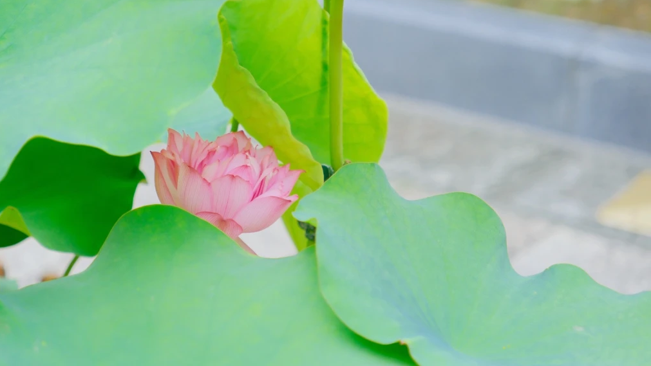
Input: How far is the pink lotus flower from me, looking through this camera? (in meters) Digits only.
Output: 1.27
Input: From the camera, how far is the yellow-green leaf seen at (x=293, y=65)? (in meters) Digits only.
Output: 1.51
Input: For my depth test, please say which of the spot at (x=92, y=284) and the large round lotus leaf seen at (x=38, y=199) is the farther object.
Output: large round lotus leaf seen at (x=38, y=199)
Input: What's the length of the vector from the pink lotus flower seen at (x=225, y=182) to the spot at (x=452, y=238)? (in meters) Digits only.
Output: 0.22
